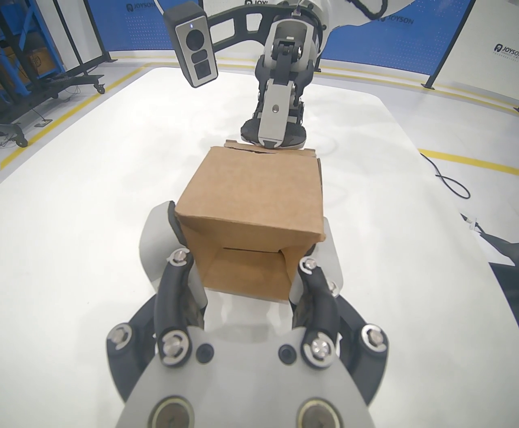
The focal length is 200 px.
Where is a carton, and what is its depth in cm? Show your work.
Location: (260, 191)
Edge pixels: (175, 212), (323, 229)
Span in the image = √((323 - 175)² + (229 - 212)²) = 149 px
Actual span ≈ 8.1 cm
Distance = focal length × actual span / span in the image = 200 × 8.1 / 149 = 10.9 cm
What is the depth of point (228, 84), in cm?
44.9
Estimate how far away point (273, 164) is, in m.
0.13
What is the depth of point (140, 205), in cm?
21.2
